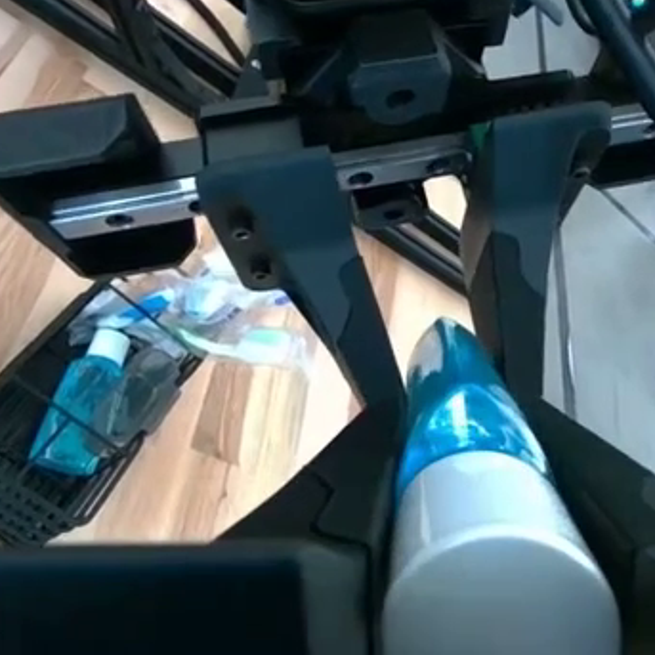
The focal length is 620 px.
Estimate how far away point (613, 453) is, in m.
0.08
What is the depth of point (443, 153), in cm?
15.6
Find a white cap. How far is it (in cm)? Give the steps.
Pixel: (499, 591)
Edge pixels: (392, 552), (589, 552)
Size in the image = 589 − 392 = 197 px
Real size ≈ 2.0 cm
Depth = focal length × real size ÷ size in the image = 620 × 2.0 ÷ 197 = 6.3 cm
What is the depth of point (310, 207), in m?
0.13
